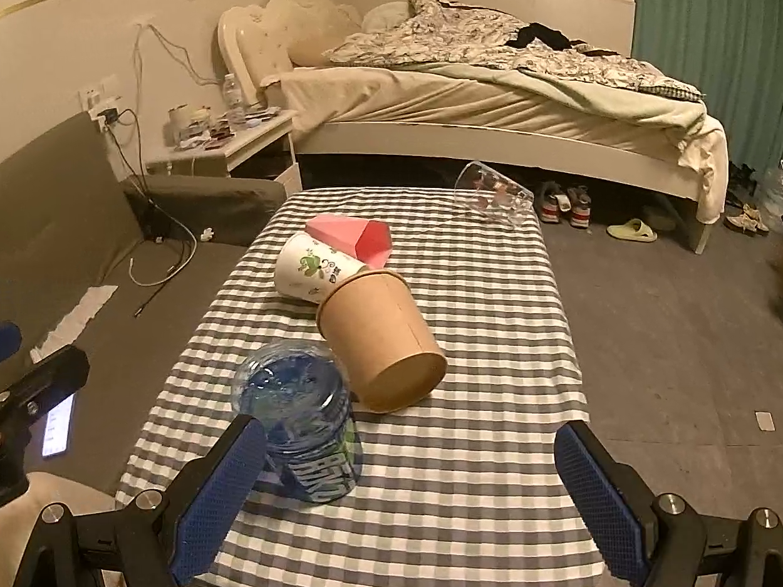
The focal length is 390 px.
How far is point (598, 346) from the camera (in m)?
1.035
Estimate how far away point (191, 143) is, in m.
1.040
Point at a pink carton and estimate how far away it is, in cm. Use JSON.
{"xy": [364, 238], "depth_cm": 41.0}
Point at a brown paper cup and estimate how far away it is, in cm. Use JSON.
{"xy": [385, 349], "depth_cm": 27.0}
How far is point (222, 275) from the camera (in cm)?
79.8
